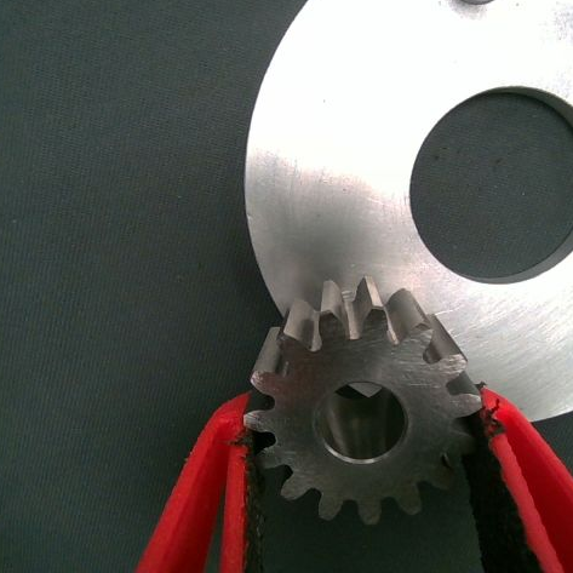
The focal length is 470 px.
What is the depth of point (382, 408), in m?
0.093
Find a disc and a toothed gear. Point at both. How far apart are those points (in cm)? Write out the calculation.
Disc: at (371, 67), depth ~ 11.6 cm
Toothed gear: at (364, 343), depth ~ 7.8 cm
Gap across the image ~ 6.5 cm
Depth gap = 11.6 - 7.8 = 3.8 cm
Total distance = sqrt(gap across the image**2 + depth gap**2) = sqrt(6.5**2 + 3.8**2) = 7.5 cm
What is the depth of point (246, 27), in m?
0.119
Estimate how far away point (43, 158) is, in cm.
12.8
